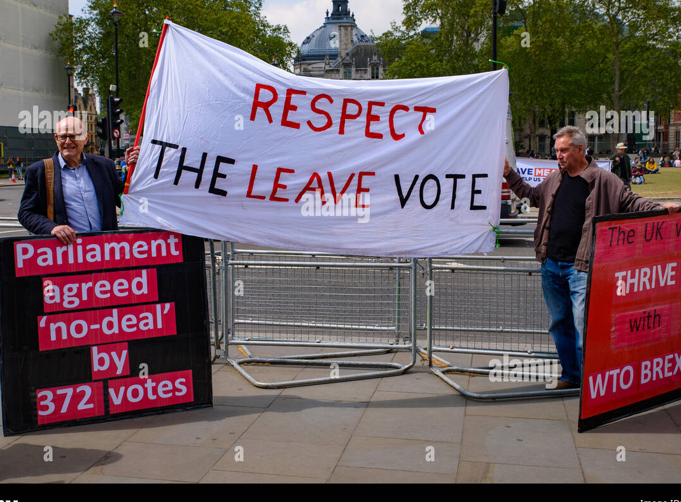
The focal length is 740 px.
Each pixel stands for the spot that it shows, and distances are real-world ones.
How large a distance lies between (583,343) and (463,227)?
1275 millimetres

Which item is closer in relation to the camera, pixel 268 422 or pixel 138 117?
pixel 268 422

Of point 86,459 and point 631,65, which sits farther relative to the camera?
point 631,65

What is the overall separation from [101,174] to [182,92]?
2.64 feet

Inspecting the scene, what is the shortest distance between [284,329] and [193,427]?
2192mm

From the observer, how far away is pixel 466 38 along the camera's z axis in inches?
2461

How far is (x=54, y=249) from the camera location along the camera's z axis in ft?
15.5

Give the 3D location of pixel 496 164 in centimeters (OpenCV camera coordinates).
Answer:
(113, -63, 538)

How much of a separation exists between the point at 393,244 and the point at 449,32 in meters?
59.7

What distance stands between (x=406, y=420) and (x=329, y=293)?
1.87m

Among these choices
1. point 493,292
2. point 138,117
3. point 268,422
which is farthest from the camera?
point 138,117

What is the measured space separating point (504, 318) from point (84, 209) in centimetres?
358

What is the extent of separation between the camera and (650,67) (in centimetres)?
5585

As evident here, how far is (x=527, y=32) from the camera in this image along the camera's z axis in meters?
56.0

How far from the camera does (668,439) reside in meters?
4.58

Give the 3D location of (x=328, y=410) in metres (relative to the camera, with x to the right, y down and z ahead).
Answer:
(-0.08, 1.10, 5.15)

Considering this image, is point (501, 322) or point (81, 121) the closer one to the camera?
point (81, 121)

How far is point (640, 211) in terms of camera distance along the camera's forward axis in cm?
477

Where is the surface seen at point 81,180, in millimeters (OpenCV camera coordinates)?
(-1785, -485, 5076)

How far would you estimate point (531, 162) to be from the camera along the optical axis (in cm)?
1618

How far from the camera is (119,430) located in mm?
4727

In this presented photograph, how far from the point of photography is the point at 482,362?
6.33 meters

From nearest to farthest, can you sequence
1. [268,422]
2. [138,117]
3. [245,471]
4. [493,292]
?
[245,471], [268,422], [493,292], [138,117]
